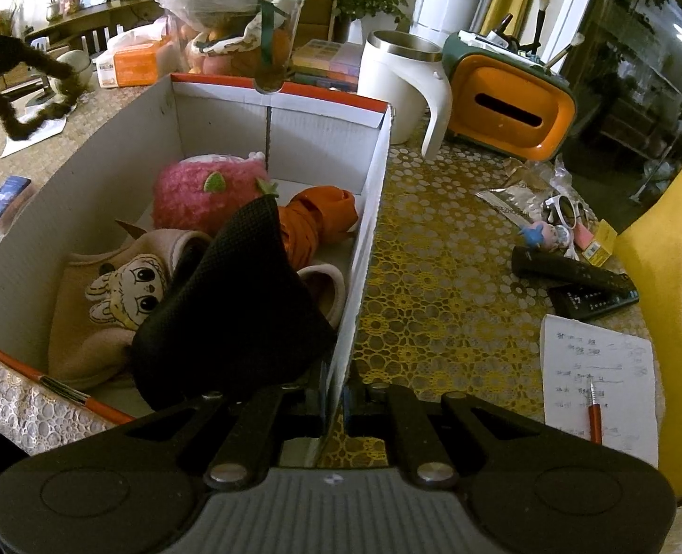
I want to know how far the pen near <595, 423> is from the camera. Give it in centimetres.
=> Approx. 22.2 cm
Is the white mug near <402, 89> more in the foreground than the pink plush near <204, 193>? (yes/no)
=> No
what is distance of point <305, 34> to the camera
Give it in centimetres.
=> Approx. 132.9 cm
